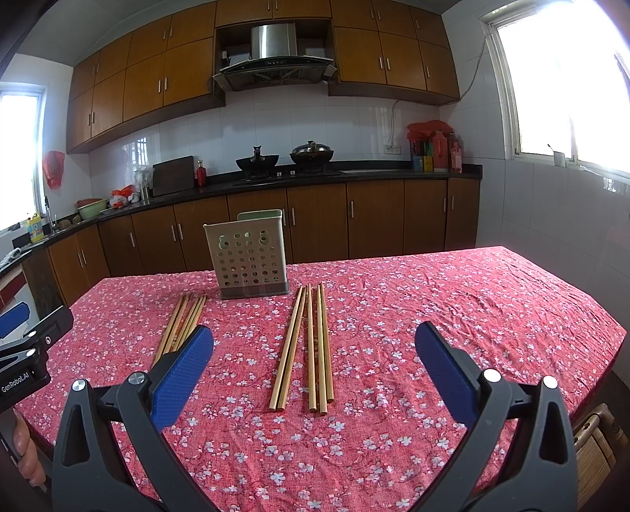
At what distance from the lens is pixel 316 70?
1447mm

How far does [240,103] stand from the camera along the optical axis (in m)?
1.708

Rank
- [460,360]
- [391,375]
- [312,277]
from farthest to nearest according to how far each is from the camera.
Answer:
[312,277]
[391,375]
[460,360]

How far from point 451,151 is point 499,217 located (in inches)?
25.96

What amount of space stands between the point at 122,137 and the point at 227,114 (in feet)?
3.782

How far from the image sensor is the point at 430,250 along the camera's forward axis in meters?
1.749

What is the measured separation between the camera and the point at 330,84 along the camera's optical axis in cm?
163.7

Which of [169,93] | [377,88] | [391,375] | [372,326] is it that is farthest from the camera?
[377,88]

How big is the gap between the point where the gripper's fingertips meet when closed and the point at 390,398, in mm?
160

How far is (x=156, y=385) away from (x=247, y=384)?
208 millimetres

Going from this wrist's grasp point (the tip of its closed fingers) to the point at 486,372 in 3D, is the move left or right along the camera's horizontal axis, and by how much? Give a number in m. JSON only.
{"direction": "right", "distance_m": 0.058}

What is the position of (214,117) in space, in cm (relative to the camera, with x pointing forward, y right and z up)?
(171.5, -86.3, 119.1)

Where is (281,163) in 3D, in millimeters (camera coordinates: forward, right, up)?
(1932, -276, 775)

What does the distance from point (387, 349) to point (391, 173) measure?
4.912 ft

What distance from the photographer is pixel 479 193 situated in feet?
5.347

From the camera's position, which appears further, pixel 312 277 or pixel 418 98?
pixel 418 98

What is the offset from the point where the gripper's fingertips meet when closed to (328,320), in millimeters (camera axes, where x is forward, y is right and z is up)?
(229, 19, -61)

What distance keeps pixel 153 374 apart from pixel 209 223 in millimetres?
1551

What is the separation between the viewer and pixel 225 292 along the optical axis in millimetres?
427

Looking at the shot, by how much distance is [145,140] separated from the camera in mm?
1669

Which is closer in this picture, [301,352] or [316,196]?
[301,352]

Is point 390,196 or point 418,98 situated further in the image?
point 418,98

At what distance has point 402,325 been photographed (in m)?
0.327

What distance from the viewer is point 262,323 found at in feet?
1.175

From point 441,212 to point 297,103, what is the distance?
4.838 ft

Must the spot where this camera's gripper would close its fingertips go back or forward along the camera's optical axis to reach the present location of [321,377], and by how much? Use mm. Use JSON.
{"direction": "forward", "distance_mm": 117}

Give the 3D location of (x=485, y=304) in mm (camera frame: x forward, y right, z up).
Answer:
(340, 296, -84)
